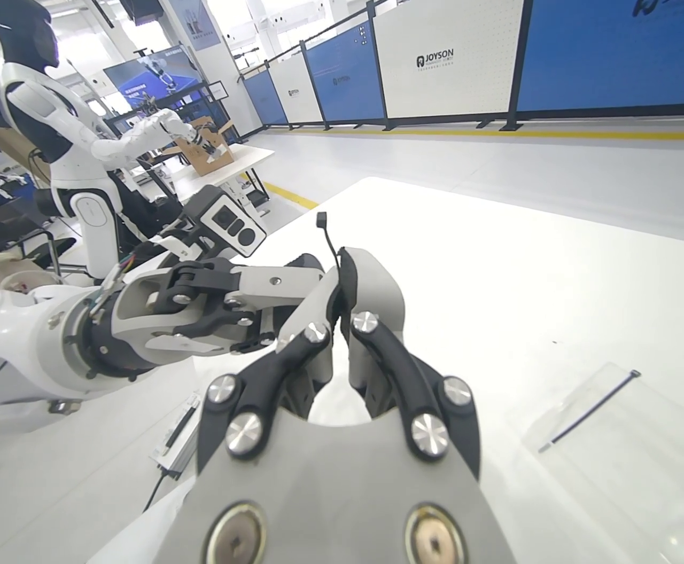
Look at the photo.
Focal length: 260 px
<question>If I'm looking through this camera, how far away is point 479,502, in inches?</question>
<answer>~1.9 inches</answer>
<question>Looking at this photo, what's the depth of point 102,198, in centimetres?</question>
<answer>~131.4 centimetres</answer>
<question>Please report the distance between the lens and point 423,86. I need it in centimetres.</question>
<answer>~232.0 centimetres</answer>
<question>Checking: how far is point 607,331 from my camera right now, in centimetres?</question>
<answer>~25.1 centimetres</answer>
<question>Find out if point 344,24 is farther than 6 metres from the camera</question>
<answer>no</answer>
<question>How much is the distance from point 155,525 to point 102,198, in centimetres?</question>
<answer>~156.3 centimetres</answer>
